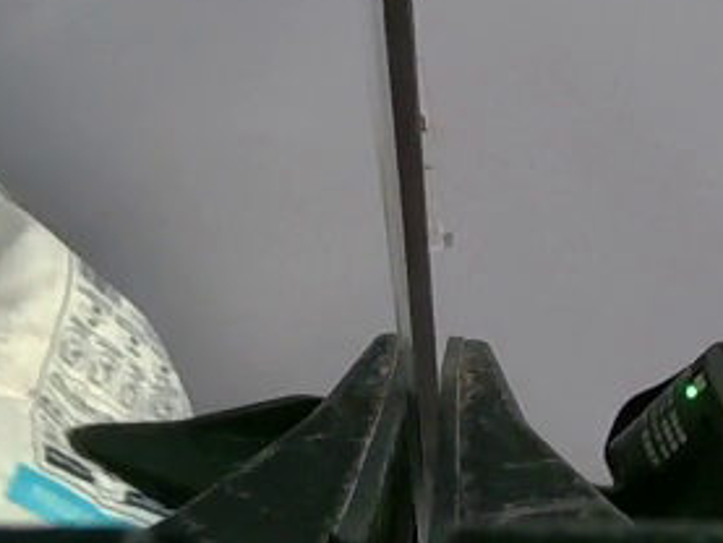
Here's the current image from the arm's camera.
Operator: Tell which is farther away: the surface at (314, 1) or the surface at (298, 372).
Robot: The surface at (298, 372)
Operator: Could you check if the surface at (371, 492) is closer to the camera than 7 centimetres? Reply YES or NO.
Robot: NO
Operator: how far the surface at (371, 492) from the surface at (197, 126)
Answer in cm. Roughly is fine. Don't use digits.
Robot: Sixty-two centimetres
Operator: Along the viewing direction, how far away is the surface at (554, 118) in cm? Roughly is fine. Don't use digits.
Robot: Sixty-four centimetres
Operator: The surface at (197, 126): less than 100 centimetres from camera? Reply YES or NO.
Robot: YES
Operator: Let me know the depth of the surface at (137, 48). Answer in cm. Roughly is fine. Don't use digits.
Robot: Sixty-seven centimetres
